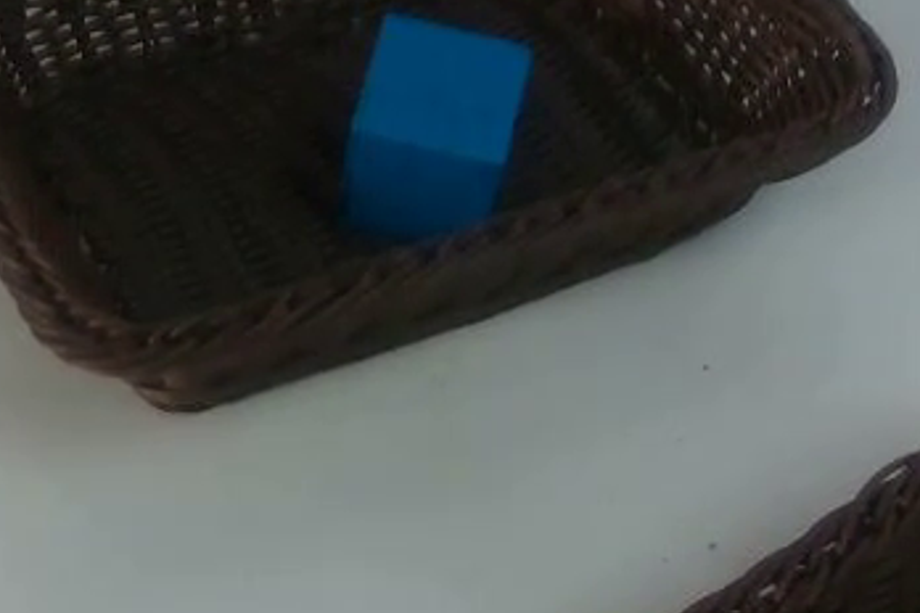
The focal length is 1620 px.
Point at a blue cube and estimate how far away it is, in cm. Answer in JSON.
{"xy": [445, 85], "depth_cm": 51.3}
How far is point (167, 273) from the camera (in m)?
0.535
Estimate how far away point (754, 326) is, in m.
0.554
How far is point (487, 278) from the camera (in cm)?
51.2
